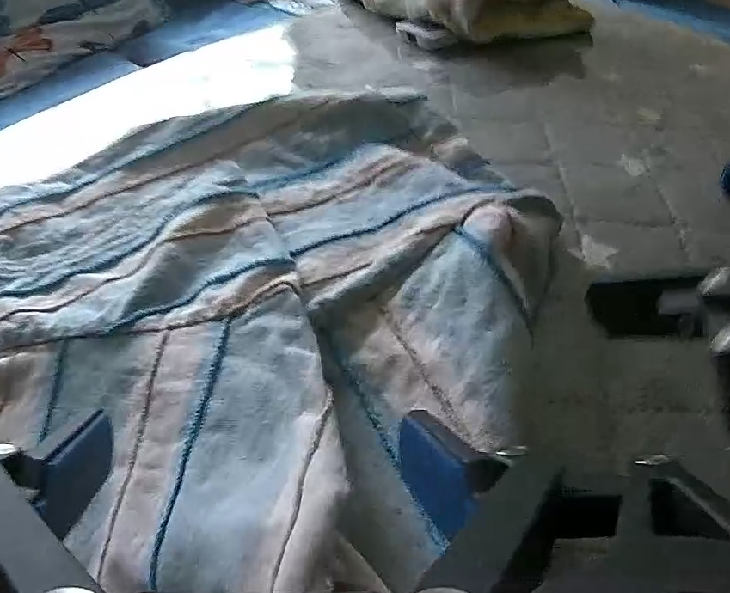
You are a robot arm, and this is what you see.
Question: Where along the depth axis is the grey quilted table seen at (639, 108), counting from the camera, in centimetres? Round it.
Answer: 38 centimetres

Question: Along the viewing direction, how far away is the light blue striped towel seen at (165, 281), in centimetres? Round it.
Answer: 25 centimetres

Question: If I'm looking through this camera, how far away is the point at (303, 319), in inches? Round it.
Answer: 9 inches

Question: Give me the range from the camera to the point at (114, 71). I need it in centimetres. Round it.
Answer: 138 centimetres

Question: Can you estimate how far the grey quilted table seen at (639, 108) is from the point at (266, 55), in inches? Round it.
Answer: 11 inches

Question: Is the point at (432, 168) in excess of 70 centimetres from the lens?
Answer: no

